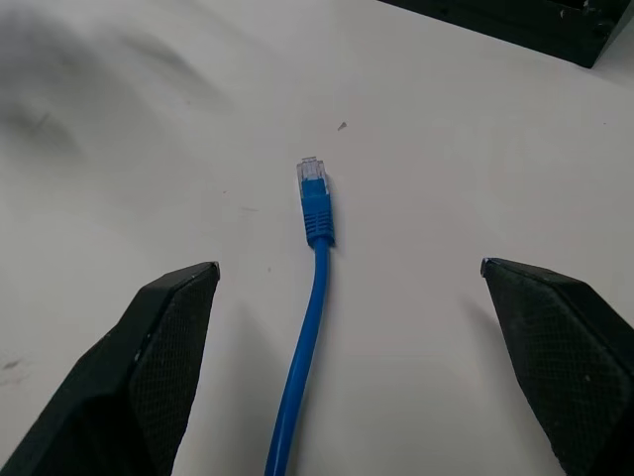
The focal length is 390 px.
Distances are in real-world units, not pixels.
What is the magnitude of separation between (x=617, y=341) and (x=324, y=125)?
6.19 inches

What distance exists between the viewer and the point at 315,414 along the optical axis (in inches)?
4.45

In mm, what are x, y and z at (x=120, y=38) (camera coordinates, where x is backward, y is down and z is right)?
(-252, -130, -125)

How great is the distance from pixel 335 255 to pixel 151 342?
9.3cm

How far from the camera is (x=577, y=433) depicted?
6.6 cm

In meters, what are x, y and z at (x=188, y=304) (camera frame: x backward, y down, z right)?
(-0.080, 0.014, -0.025)

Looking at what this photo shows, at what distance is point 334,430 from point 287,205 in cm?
8.9

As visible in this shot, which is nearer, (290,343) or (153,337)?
(153,337)

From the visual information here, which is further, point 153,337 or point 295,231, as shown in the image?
point 295,231

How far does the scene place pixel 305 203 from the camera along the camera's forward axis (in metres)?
0.15

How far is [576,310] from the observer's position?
68 mm

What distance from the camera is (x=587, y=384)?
6.3cm

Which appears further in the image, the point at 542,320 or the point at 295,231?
the point at 295,231

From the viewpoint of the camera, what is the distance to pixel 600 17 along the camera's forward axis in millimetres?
202

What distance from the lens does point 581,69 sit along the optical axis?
222 mm

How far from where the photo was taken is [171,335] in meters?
0.07

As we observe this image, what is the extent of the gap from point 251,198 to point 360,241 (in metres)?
0.05

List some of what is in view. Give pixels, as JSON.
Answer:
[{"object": "cable", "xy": [317, 297]}]
